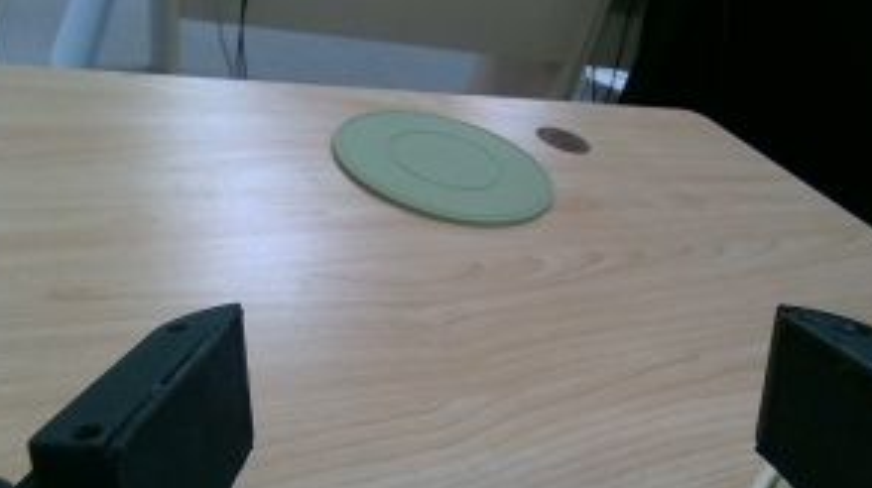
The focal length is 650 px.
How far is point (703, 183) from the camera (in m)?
0.563
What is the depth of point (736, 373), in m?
0.355
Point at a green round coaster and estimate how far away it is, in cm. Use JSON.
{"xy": [430, 162], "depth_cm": 45.2}
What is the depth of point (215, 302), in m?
0.295
